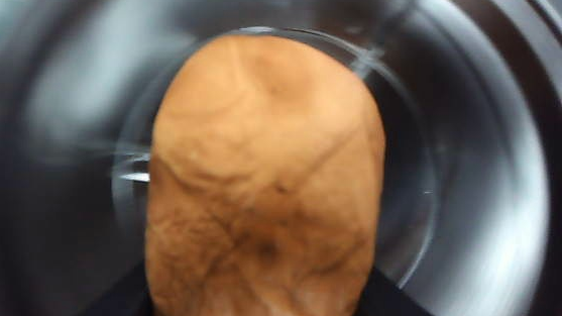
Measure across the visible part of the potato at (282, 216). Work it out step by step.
Physical size ≈ 4.4 cm
Endpoints: (149, 209), (377, 221)
Size in pixels = √((377 - 149)² + (221 - 209)²) = 228 px
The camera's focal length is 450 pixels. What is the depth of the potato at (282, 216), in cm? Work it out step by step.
Depth = focal length · physical size / size in pixels = 450 · 4.4 / 228 = 8.7 cm
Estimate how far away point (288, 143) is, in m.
0.083
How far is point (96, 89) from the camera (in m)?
0.137
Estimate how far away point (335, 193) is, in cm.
8.4
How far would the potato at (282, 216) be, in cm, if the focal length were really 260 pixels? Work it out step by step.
Depth = focal length · physical size / size in pixels = 260 · 4.4 / 228 = 5.0 cm
